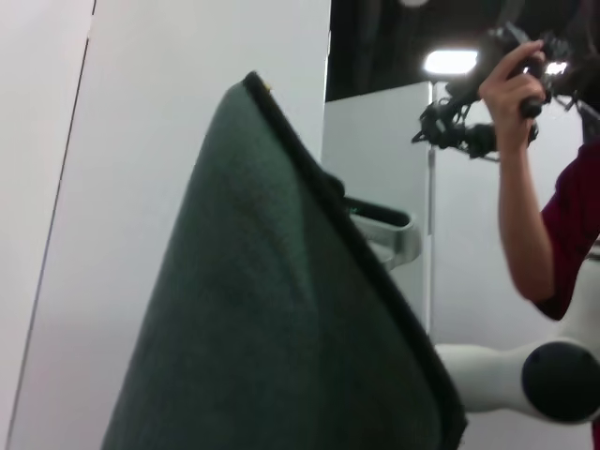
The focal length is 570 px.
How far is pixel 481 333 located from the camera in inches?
50.03

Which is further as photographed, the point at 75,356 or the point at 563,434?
the point at 563,434

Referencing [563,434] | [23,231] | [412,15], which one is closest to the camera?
[23,231]

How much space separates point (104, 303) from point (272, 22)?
0.520 meters

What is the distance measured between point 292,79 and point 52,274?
470 millimetres

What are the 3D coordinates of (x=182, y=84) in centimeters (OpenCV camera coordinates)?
(-17.7, -22.7, 91.0)

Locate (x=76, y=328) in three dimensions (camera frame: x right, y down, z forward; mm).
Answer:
(-303, 141, 803)

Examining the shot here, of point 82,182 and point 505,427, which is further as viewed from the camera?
point 505,427

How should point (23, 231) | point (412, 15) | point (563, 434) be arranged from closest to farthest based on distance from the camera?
point (23, 231)
point (563, 434)
point (412, 15)

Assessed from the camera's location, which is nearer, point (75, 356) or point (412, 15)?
point (75, 356)

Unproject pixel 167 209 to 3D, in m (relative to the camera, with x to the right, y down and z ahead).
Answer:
(-0.189, -0.027, 0.853)

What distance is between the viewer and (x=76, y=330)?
80.2 cm

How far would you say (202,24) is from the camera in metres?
0.940

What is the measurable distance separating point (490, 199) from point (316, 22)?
0.640 meters

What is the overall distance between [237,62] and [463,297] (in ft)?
2.432

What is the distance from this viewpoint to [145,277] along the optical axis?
0.824m

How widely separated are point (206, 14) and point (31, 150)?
36.0 cm

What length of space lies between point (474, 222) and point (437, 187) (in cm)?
12.7

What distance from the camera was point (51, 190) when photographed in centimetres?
84.3

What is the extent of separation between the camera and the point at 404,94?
1509mm

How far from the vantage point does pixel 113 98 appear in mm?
902

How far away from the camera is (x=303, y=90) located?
91.7 cm

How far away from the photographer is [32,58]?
788mm
